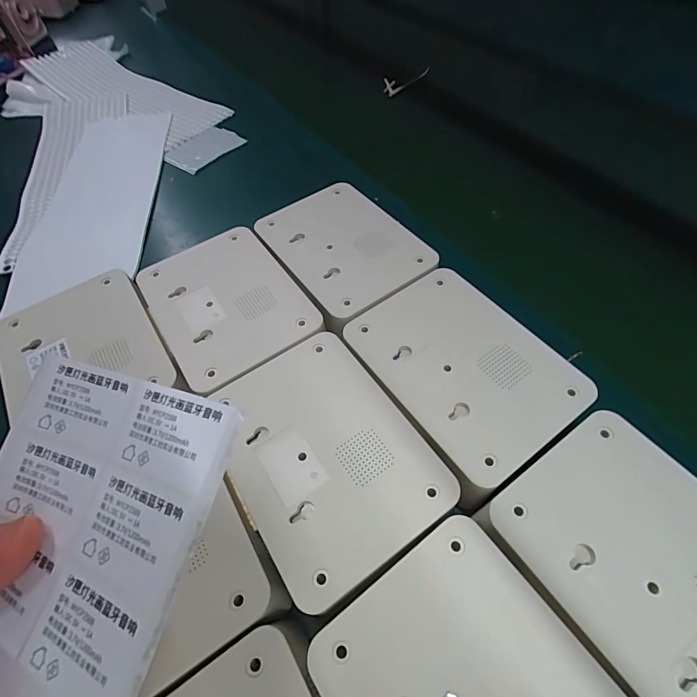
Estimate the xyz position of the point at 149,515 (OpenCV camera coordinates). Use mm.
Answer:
(-62, 52, 119)

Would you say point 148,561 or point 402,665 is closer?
point 148,561

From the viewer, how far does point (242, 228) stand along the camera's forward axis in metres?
0.333

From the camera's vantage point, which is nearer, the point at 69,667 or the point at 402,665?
the point at 69,667

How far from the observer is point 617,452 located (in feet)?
0.706

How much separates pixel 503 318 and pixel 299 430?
6.10 inches

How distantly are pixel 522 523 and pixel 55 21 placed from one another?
1.111 m

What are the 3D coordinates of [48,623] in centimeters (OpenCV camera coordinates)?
(-9.1, 8.4, 11.7)

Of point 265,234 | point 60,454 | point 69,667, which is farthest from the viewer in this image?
point 265,234

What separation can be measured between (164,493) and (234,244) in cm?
25.2

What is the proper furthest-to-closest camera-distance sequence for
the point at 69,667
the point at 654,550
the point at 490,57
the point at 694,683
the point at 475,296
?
the point at 490,57
the point at 475,296
the point at 654,550
the point at 694,683
the point at 69,667

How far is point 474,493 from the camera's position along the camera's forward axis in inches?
8.15

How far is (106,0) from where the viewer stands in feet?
2.822

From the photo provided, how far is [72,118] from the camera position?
574 mm

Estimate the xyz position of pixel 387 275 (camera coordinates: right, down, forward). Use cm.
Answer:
(3.0, -5.6, 29.5)

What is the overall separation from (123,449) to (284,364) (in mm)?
136

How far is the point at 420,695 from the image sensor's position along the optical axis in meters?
0.164

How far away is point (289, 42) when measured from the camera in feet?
2.332

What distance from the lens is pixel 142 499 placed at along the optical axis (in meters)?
0.122

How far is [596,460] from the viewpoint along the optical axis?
0.214 meters

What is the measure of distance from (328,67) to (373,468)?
0.737 m

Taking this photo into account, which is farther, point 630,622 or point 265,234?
point 265,234

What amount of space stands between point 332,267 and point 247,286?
0.221 ft
